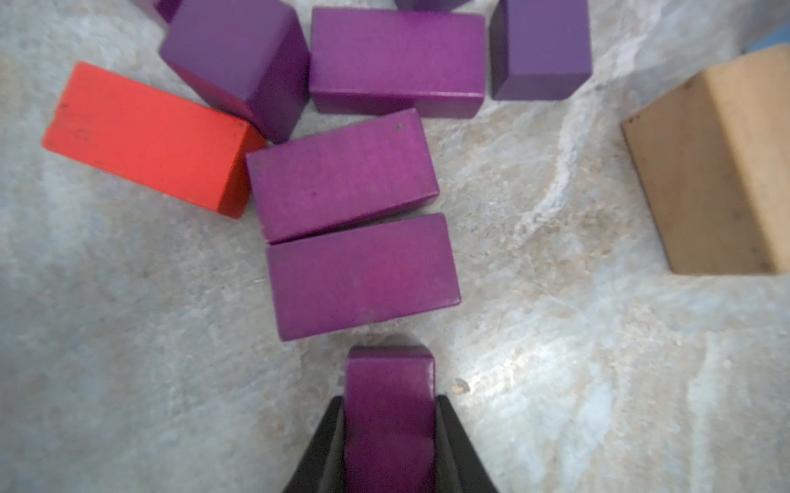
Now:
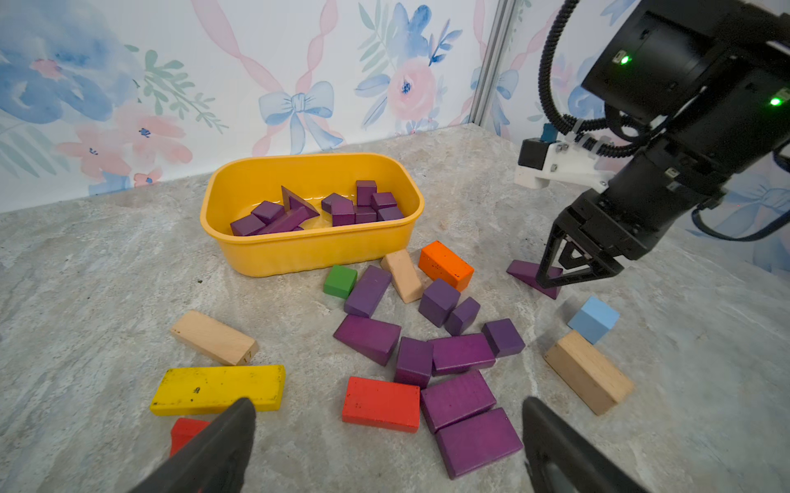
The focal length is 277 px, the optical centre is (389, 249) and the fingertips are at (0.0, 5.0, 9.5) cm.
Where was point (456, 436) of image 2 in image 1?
[308, 264]
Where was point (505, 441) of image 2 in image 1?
[420, 287]
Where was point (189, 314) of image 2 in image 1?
out of view
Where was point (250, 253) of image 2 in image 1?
out of view
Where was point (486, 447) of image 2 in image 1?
[369, 293]
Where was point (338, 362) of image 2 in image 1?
[99, 36]
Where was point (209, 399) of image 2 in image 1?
out of view
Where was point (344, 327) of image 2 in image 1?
out of view
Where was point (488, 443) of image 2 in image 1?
[378, 286]
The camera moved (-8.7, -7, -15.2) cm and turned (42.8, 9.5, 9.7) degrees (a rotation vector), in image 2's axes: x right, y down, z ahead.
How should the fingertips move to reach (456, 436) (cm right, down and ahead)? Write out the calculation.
Match in image 1: (308, 264)
Lens distortion: small
Corrected for the turn = (308, 264) rotated by (-42.8, -9.5, -9.7) degrees = (228, 583)
Disparity in x = 228 − 456 = -228 px
Pixels from centre = 228 − 389 = -161 px
Depth = (focal length × move right − pixels from centre × move ahead) / disparity = (277 × (-8.7) − (-161) × (-15.2)) / (-228) = (-2409.9 − 2447.2) / (-228) = -4857.1 / (-228) = 21.3 cm
Right of the camera ≈ 5.2 cm
Down from the camera ≈ 13.5 cm
From the fingertips = (right, down, depth) − fingertips = (5.2, 13.5, 21.3) − (0.0, 5.0, 9.5) = (5.2, 8.5, 11.8) cm
If I closed now, would that point be between the fingertips? no
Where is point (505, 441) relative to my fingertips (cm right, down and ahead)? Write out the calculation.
Match in image 1: (420, 287)
Lens distortion: small, but non-square pixels can throw off triangulation
Depth by eye ≈ 21.3 cm
Right of the camera ≈ 8.9 cm
Down from the camera ≈ 13.8 cm
From the fingertips = (right, down, depth) − fingertips = (8.9, 13.8, 21.3) − (0.0, 5.0, 9.5) = (8.9, 8.8, 11.8) cm
If I closed now, would that point be between the fingertips? no
